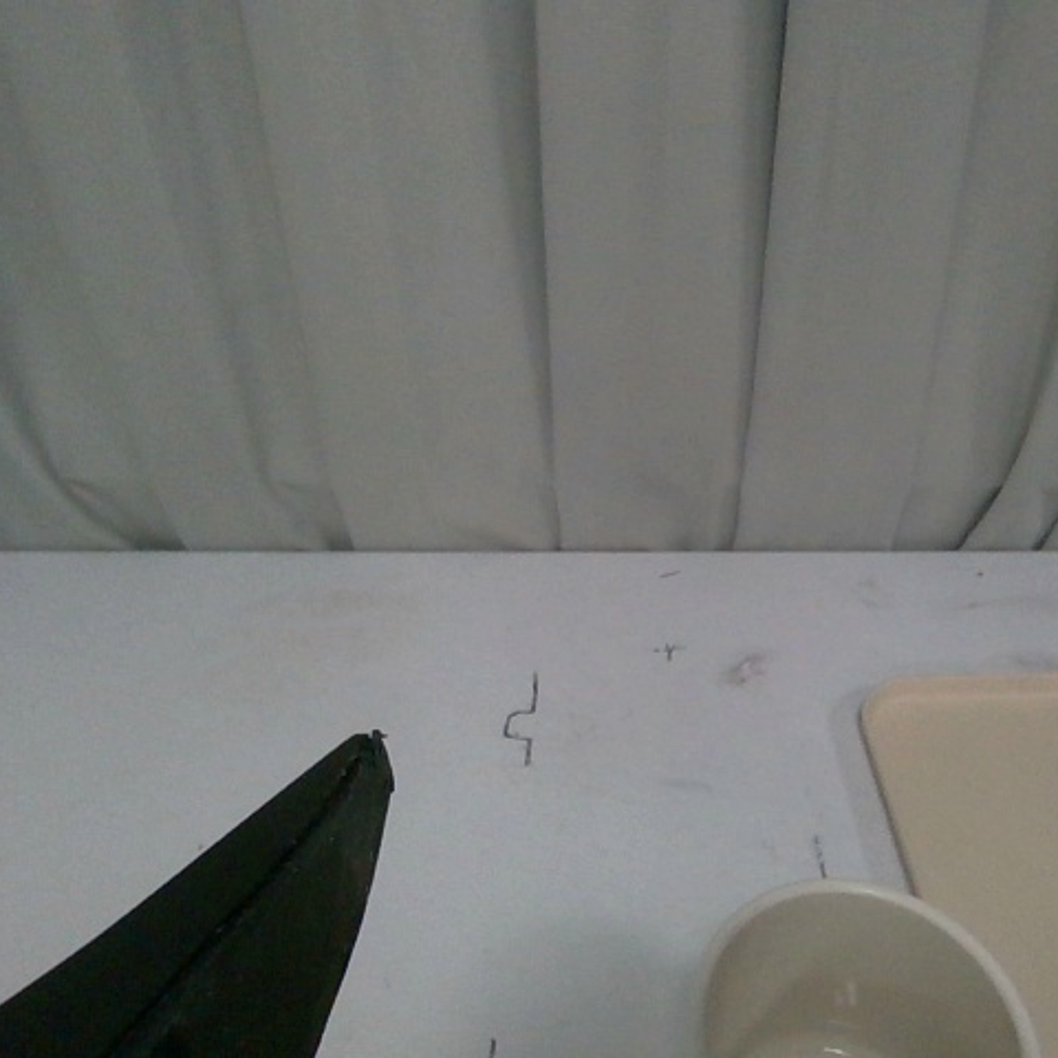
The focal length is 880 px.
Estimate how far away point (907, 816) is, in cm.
41.3
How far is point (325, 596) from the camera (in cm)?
57.0
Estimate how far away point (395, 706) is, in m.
0.482
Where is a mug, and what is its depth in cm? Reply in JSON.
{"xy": [862, 981], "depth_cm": 30.0}
